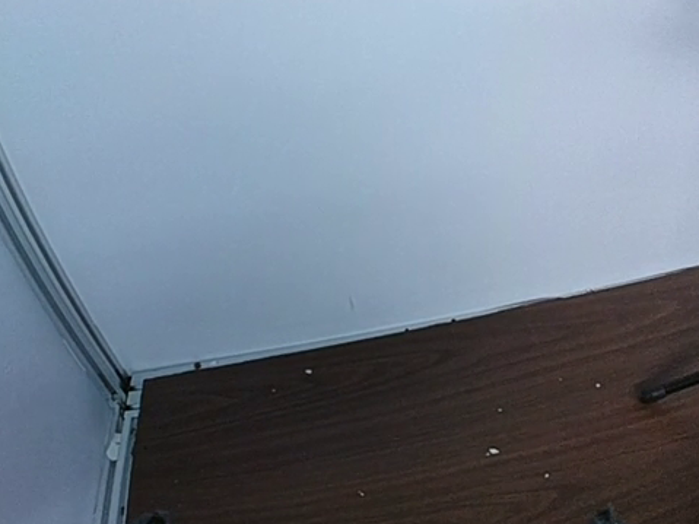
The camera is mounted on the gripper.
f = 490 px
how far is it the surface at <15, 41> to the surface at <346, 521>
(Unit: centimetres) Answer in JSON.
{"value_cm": 50.6}
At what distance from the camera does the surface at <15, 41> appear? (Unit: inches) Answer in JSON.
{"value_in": 13.0}
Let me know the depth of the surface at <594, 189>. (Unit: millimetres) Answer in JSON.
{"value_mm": 489}
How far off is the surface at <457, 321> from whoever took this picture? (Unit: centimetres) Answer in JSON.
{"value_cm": 55.2}
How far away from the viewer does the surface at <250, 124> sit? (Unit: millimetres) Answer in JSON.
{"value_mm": 412}
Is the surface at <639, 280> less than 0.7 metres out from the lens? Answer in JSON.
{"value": true}
